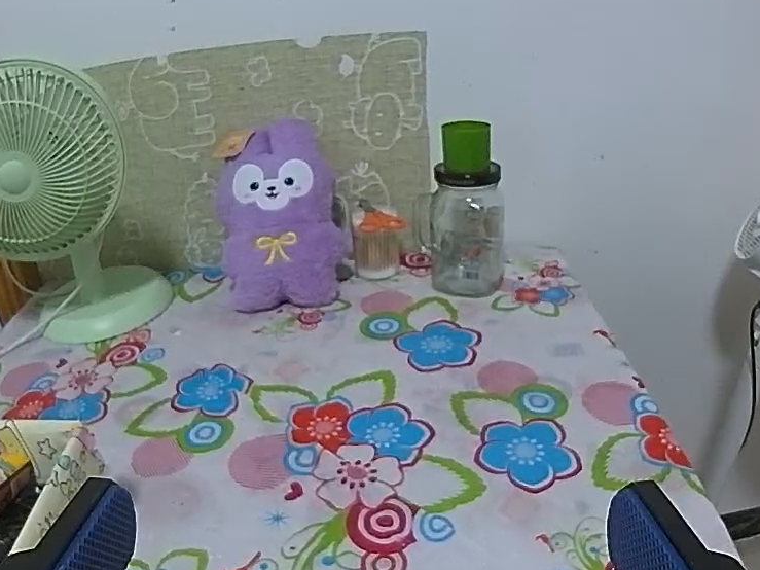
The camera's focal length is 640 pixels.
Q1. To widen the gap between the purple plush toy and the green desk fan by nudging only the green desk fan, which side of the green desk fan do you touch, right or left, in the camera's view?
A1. right

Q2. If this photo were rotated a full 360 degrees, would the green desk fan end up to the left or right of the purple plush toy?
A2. left

